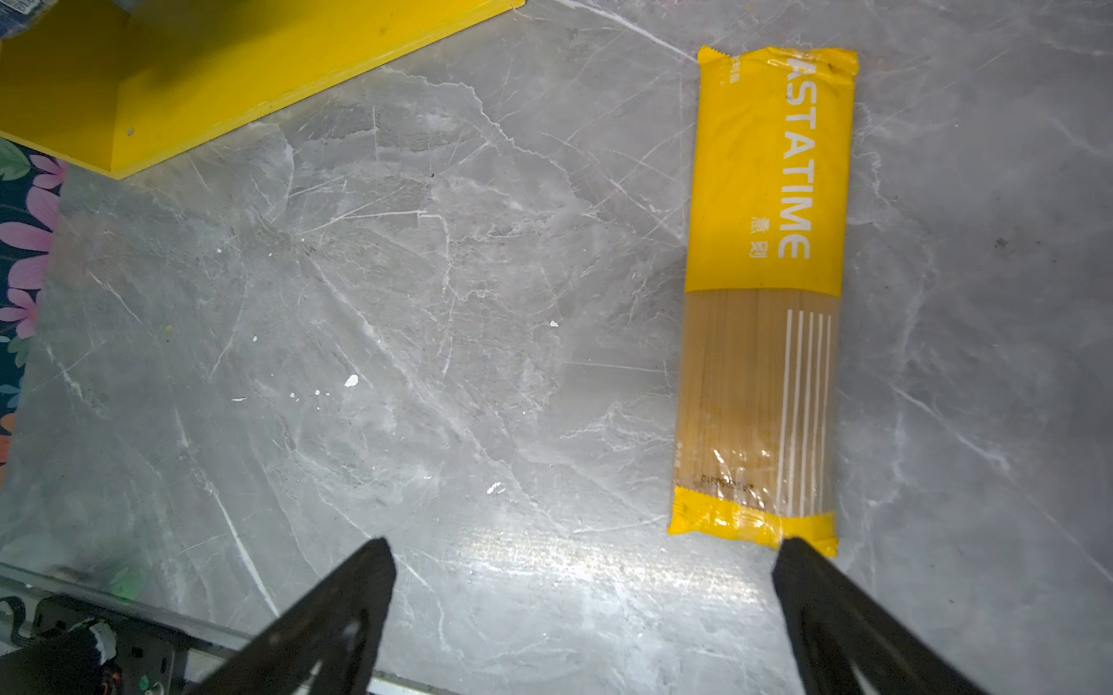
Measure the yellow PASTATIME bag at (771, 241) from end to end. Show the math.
True size ≈ 25.7 cm
Opposite edges: (753, 541), (783, 49)
Size in the image = √((783 - 753)² + (541 - 49)²) = 493 px
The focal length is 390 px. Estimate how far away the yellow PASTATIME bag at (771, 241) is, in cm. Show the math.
Depth = focal length × true size / size in the image = 390 × 25.7 / 493 = 20.3 cm
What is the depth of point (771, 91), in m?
0.224
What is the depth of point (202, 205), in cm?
39.9
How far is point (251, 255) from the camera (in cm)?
36.9
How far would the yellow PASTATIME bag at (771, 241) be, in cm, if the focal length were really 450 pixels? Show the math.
Depth = focal length × true size / size in the image = 450 × 25.7 / 493 = 23.5 cm
